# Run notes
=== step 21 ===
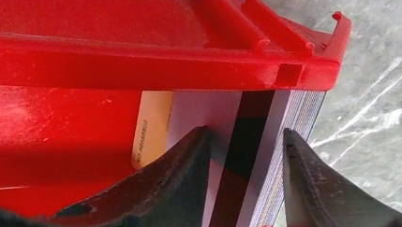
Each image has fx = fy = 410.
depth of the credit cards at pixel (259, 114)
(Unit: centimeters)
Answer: Around 13 cm
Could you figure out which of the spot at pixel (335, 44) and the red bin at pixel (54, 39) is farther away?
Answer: The spot at pixel (335, 44)
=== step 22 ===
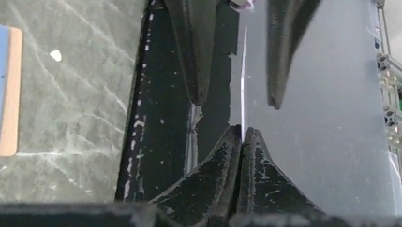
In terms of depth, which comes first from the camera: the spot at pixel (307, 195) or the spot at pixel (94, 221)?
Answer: The spot at pixel (94, 221)
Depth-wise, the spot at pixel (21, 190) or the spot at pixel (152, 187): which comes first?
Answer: The spot at pixel (21, 190)
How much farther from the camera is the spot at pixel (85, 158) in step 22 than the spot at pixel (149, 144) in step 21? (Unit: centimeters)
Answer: 17 cm
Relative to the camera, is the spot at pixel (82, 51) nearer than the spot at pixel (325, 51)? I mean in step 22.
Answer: Yep
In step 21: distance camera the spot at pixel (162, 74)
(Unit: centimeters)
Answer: Around 10 cm
